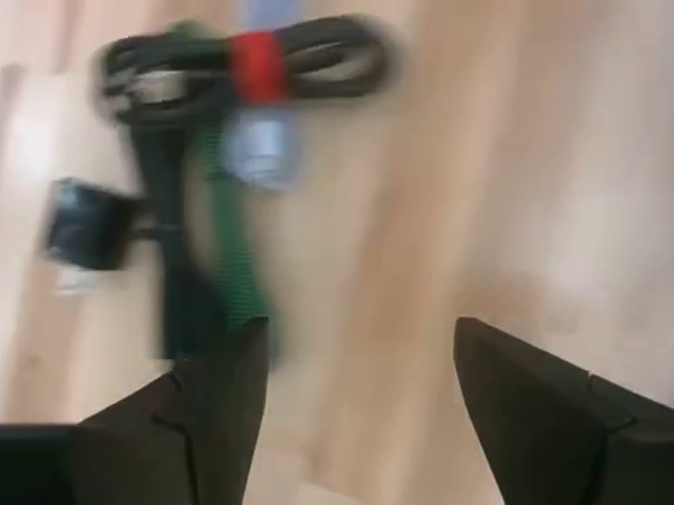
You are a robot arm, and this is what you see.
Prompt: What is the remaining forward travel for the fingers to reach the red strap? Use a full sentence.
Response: Moving straight along its axis, the tool tip reaches the level of the red strap after 104 millimeters.

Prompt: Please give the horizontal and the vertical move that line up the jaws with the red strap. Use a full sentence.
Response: Before approaching the red strap, the arm must first move 36 millimeters to the left and 64 millimeters up.

